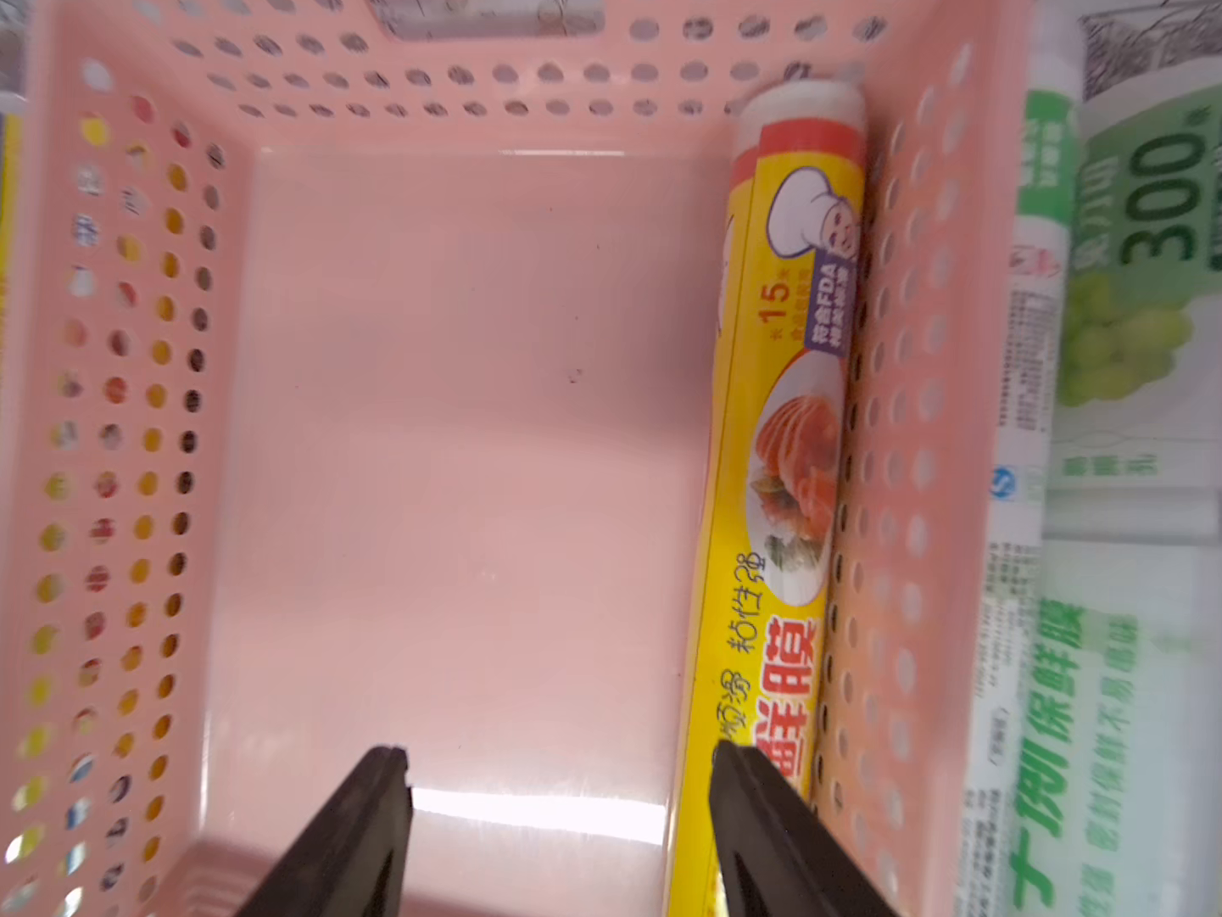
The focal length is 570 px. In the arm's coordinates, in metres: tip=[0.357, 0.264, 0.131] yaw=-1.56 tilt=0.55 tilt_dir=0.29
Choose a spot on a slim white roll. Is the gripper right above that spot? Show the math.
Slim white roll: at (1020, 490)
Going straight down, the gripper lands at: (611, 630)
Offset right in the picture ≈ 0.112 m
Offset up in the picture ≈ 0.049 m
Picture right, in the arm's axes = (cos(yaw), sin(yaw)) = (cos(-1.56), sin(-1.56)) = (0.011, -1.000)
Picture up, in the arm's axes = (-sin(yaw), cos(yaw)) = (1.000, 0.011)
Move = offset right · picture right + offset up · picture up = 0.112 · (0.011, -1.000) + 0.049 · (1.000, 0.011) = (0.050, -0.111) m
New position = tip + move = (0.357, 0.264) + (0.050, -0.111) = (0.407, 0.153) m
Distance to move = √(0.050² + (-0.111)²) = 0.122 m
Lined up (within 0.02 m)? 0.122 ≥ 0.02, so no
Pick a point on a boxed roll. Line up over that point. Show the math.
Boxed roll: at (773, 490)
Going straight down, the gripper lands at: (611, 630)
Offset right in the picture ≈ 0.051 m
Offset up in the picture ≈ 0.048 m
Picture right, in the arm's axes = (cos(yaw), sin(yaw)) = (cos(-1.56), sin(-1.56)) = (0.011, -1.000)
Picture up, in the arm's axes = (-sin(yaw), cos(yaw)) = (1.000, 0.011)
Move = offset right · picture right + offset up · picture up = 0.051 · (0.011, -1.000) + 0.048 · (1.000, 0.011) = (0.049, -0.050) m
New position = tip + move = (0.357, 0.264) + (0.049, -0.050) = (0.406, 0.214) m
Distance to move = √(0.049² + (-0.050)²) = 0.070 m
Lined up before moving (within 0.02 m)? 0.070 ≥ 0.02, so no
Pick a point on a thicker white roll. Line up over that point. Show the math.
Thicker white roll: at (1152, 359)
Going straight down, the gripper lands at: (611, 630)
Offset right in the picture ≈ 0.142 m
Offset up in the picture ≈ 0.080 m
Picture right, in the arm's axes = (cos(yaw), sin(yaw)) = (cos(-1.56), sin(-1.56)) = (0.011, -1.000)
Picture up, in the arm's axes = (-sin(yaw), cos(yaw)) = (1.000, 0.011)
Move = offset right · picture right + offset up · picture up = 0.142 · (0.011, -1.000) + 0.080 · (1.000, 0.011) = (0.082, -0.141) m
New position = tip + move = (0.357, 0.264) + (0.082, -0.141) = (0.439, 0.123) m
Distance to move = √(0.082² + (-0.141)²) = 0.163 m
Lined up before moving (within 0.02 m)? 0.163 ≥ 0.02, so no
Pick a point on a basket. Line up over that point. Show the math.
Basket: at (122, 490)
Going straight down, the gripper lands at: (611, 630)
Offset right in the picture ≈ -0.168 m
Offset up in the picture ≈ 0.047 m
Picture right, in the arm's axes = (cos(yaw), sin(yaw)) = (cos(-1.56), sin(-1.56)) = (0.011, -1.000)
Picture up, in the arm's axes = (-sin(yaw), cos(yaw)) = (1.000, 0.011)
Move = offset right · picture right + offset up · picture up = -0.168 · (0.011, -1.000) + 0.047 · (1.000, 0.011) = (0.045, 0.169) m
New position = tip + move = (0.357, 0.264) + (0.045, 0.169) = (0.402, 0.433) m
Distance to move = √(0.045² + 0.169²) = 0.175 m
Lined up before moving (within 0.02 m)? 0.175 ≥ 0.02, so no
